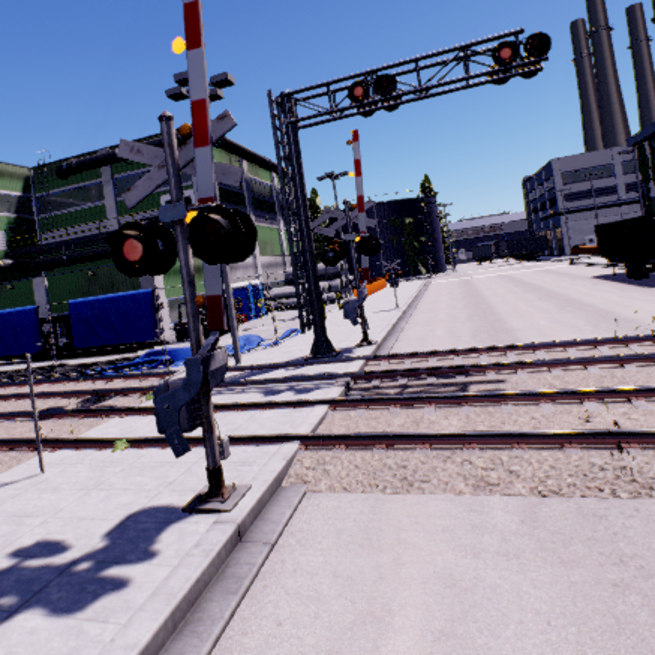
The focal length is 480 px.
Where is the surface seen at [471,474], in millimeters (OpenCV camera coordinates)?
(1888, 1909, 6926)

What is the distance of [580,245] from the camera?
74453mm

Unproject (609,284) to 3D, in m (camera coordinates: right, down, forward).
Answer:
(16.18, -2.73, 29.22)

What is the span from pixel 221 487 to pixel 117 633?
2.29m

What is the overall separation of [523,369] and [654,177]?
40.6 meters

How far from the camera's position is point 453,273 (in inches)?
2776

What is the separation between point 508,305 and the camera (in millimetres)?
25615

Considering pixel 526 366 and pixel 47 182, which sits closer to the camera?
pixel 526 366

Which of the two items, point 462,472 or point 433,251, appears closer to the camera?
point 462,472

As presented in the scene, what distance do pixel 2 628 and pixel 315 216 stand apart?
74525 mm

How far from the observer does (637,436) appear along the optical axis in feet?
23.3

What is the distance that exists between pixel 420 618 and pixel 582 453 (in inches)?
147

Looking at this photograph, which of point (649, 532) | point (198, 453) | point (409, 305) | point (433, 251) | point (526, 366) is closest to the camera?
point (649, 532)

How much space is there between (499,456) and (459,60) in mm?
12301

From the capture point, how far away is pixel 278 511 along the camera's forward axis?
256 inches

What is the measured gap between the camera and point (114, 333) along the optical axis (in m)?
18.4

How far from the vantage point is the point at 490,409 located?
9.28 metres

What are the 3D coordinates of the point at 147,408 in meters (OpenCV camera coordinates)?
(-4.33, 1.89, 11.47)

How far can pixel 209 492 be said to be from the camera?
6.46 meters

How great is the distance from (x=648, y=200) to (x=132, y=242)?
48.7 m

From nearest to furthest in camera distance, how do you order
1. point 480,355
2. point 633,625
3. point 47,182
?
point 633,625 < point 480,355 < point 47,182

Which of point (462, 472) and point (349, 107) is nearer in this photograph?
point (462, 472)

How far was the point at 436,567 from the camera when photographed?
205 inches
